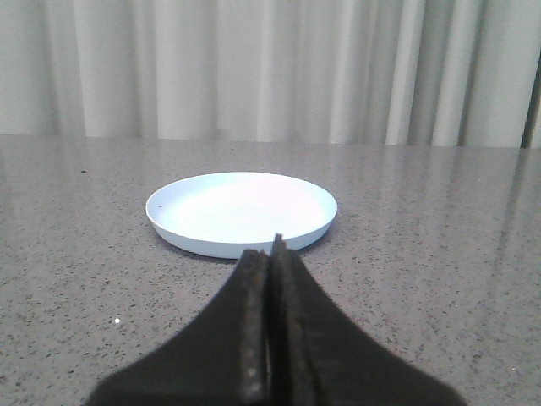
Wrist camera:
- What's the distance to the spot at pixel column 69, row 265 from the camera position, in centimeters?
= 32.4
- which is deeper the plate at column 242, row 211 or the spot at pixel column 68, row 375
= plate at column 242, row 211
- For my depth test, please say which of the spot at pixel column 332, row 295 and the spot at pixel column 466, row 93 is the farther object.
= spot at pixel column 466, row 93
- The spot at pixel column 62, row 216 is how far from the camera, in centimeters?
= 41.2
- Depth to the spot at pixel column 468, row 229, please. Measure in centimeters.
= 40.5
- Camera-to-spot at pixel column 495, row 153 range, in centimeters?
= 71.1
